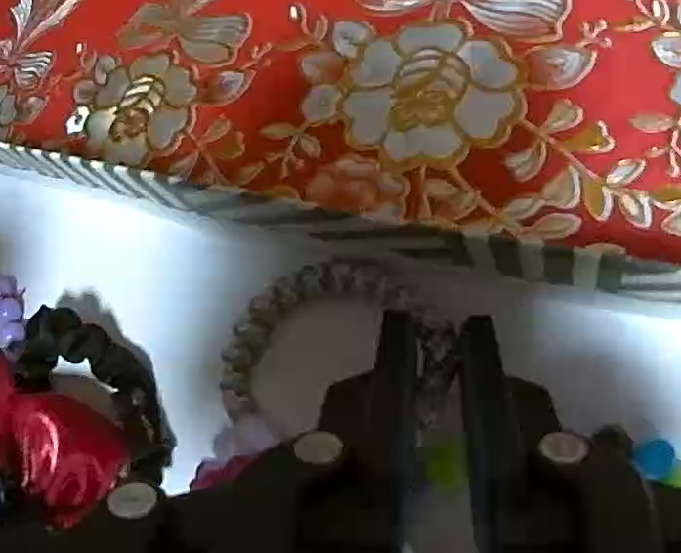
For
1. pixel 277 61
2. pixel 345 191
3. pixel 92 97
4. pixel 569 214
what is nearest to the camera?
pixel 569 214

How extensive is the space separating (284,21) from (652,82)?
4.81 inches

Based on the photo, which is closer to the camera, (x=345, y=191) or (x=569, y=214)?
(x=569, y=214)

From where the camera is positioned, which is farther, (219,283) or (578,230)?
(219,283)

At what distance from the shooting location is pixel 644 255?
0.425 ft

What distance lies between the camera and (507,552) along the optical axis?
0.232ft

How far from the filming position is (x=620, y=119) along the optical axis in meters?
0.14

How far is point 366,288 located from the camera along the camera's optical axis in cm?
14.7

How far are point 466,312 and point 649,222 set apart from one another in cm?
5.0

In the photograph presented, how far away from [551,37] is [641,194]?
5.4cm

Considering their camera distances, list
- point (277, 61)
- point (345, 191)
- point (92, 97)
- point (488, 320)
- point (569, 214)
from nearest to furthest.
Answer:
point (488, 320), point (569, 214), point (345, 191), point (277, 61), point (92, 97)

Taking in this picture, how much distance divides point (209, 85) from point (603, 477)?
0.17m

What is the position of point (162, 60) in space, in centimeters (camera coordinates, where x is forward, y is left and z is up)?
(20.8, 6.9, 7.8)

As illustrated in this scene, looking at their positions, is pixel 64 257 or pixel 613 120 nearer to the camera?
pixel 613 120

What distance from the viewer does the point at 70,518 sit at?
0.15 metres

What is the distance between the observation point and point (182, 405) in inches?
6.38

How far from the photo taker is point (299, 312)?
15.5cm

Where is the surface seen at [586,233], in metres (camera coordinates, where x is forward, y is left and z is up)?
(0.136, -0.059, 0.010)

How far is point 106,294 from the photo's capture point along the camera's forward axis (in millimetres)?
183

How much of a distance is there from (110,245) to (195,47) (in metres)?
0.08

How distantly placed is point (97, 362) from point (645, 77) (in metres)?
0.17

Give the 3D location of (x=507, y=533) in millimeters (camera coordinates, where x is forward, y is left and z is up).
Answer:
(72, -20, -35)

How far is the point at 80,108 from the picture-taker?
219mm
